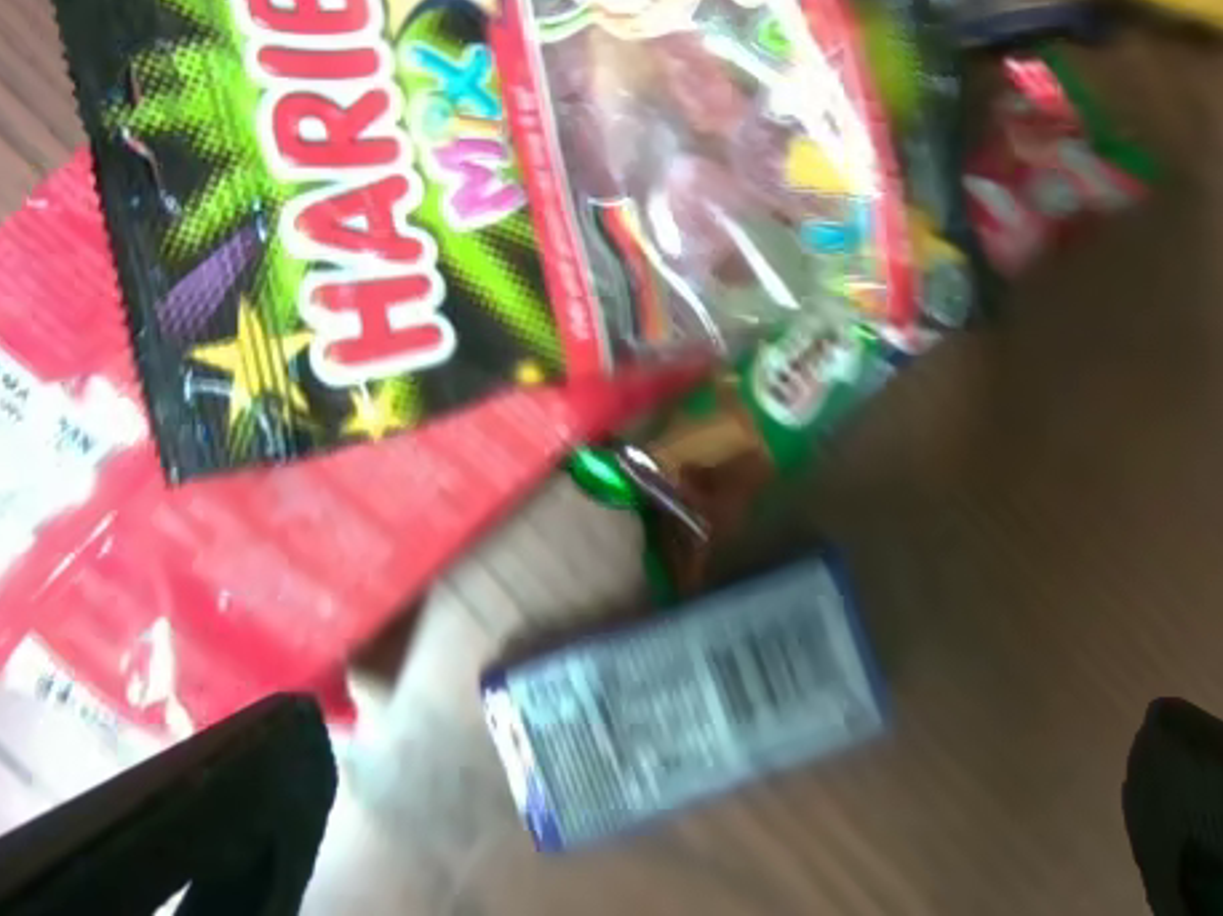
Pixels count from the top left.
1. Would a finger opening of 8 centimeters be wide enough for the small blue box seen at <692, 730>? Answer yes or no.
Yes.
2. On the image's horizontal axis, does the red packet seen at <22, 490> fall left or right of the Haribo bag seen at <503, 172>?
Left.
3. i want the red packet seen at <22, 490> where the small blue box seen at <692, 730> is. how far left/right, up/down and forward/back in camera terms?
10.5 centimeters to the right, then 5.0 centimeters down, then 3.7 centimeters forward.
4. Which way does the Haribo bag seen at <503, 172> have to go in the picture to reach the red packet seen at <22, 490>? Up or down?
Down.
